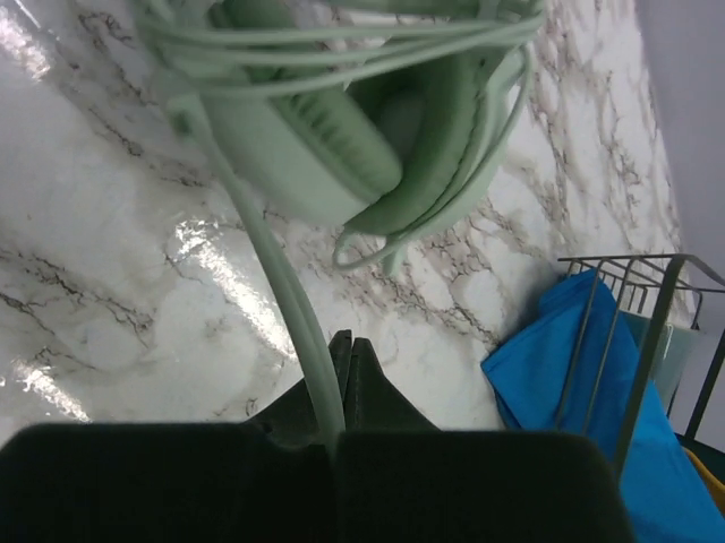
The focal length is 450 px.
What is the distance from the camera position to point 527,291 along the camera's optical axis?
449 mm

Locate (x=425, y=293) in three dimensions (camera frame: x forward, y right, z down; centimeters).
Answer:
(37.0, 5.0, 1.6)

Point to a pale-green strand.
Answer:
(283,285)

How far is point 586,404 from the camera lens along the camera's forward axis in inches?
15.14

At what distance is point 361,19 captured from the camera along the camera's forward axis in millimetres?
301

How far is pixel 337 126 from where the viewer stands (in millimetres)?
167

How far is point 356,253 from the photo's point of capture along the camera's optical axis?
0.33 meters

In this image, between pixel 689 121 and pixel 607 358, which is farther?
pixel 689 121

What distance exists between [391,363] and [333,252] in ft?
0.35

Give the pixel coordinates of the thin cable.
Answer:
(340, 57)

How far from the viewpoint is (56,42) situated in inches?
8.29

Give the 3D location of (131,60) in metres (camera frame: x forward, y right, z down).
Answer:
(0.229, -0.122, -0.111)

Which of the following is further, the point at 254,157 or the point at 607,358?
the point at 607,358

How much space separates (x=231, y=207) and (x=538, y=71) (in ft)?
1.05

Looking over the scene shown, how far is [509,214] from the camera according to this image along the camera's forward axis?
416 millimetres

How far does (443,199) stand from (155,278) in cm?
16.7

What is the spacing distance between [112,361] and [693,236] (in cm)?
74.3

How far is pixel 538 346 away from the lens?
41.1 cm

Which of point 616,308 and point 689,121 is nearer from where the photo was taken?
point 616,308
